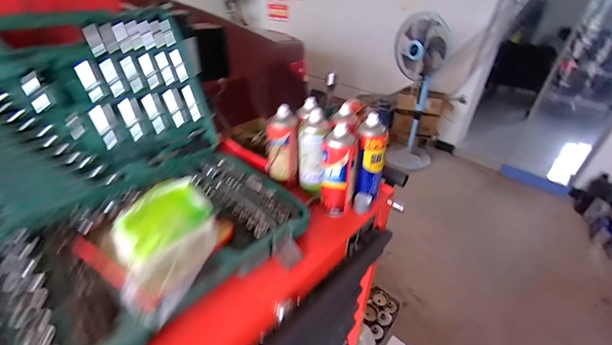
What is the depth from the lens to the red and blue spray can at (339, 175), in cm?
52.8
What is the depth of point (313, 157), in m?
0.550
